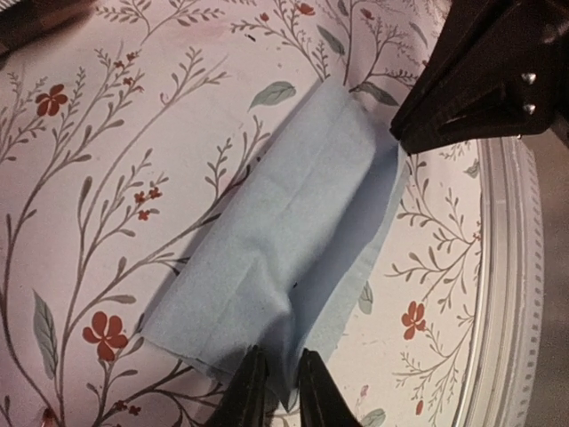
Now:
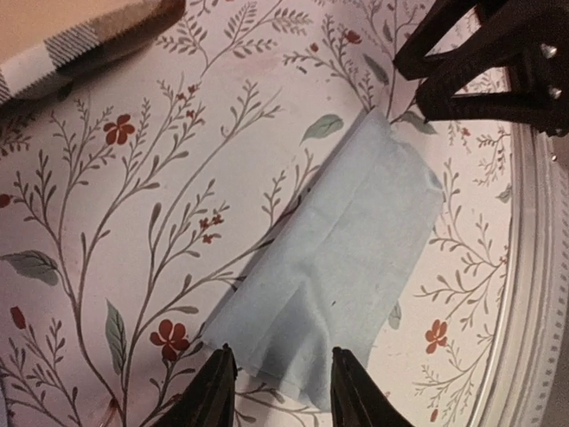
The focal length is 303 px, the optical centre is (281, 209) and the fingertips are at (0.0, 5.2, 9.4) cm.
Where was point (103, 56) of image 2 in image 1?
[39, 25]
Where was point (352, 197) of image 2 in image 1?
[314, 165]
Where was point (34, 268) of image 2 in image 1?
out of view
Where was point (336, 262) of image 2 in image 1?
[296, 237]
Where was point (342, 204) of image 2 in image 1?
[302, 171]
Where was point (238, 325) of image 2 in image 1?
[184, 315]
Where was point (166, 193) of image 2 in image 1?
[98, 165]
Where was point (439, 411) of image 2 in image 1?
[424, 402]
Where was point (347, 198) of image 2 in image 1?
[307, 165]
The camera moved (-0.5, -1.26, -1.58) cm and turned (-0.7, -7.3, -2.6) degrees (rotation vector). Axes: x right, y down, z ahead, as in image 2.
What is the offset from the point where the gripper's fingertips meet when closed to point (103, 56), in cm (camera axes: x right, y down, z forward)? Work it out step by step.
In image 1: (39, 25)
Lens distortion: too large to triangulate
Depth ~ 8.1 cm
Right of the camera ~ -6.0 cm
Down from the camera ~ -5.1 cm
From the fingertips = (right, down, depth) - fingertips = (-6.0, -5.1, 8.1) - (0.0, 5.2, 9.4) = (-6.0, -10.3, -1.3) cm
Between the fingers? no
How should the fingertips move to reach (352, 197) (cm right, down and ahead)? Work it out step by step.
In image 1: (314, 165)
Lens distortion: small
With the camera's turn undone = (314, 165) rotated by (0.7, 7.3, 2.6) degrees = (356, 163)
Shift in y = 163 - 197 = -34 px
Pixels from centre = 163 - 209 = -46 px
Depth = (focal length * move down - pixels from centre * move ahead) / shift = (303 * (-1.26) - (-46) * (-1.58)) / (-34) = (-381.78 - 72.68) / (-34) = -454.46 / (-34) = 13.4 cm
Right of the camera = (x - centre x) * depth / focal length = (352 - 281) * 13.4 / 303 = 3.1 cm
Down from the camera = (y - centre y) * depth / focal length = (197 - 209) * 13.4 / 303 = -0.5 cm
From the fingertips = (right, down, depth) - fingertips = (3.1, -0.5, 13.4) - (0.0, 5.2, 9.4) = (3.1, -5.7, 4.0) cm
Between the fingers? no
